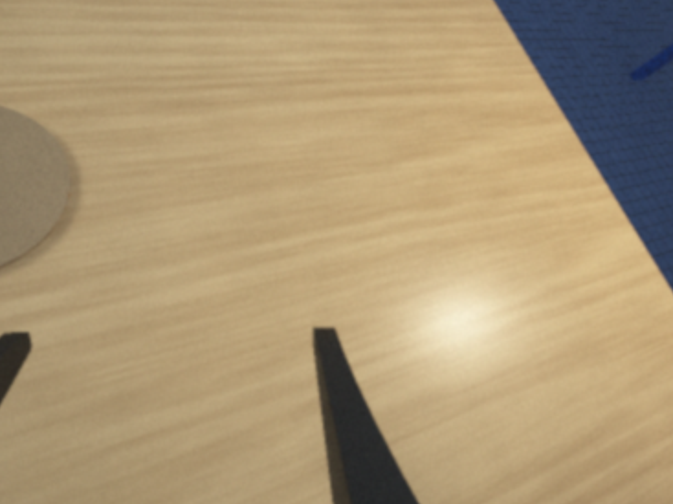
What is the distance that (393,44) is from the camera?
1.266 feet

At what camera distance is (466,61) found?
41.8 cm

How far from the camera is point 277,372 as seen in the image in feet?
0.822

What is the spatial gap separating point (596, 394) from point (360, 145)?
8.93 inches

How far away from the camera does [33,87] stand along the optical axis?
241 mm

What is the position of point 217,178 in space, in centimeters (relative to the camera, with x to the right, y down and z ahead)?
(-7.5, -4.6, 27.3)

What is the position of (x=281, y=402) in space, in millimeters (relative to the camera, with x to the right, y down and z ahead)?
(-31, 76, 247)

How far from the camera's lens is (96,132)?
0.815 ft

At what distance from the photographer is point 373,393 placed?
10.66 inches

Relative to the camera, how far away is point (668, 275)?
192.2cm

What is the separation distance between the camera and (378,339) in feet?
0.930

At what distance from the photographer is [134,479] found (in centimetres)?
20.7

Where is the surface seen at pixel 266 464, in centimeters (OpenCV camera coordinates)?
(-3.6, 10.2, 23.4)

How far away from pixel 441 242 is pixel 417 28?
0.210 meters
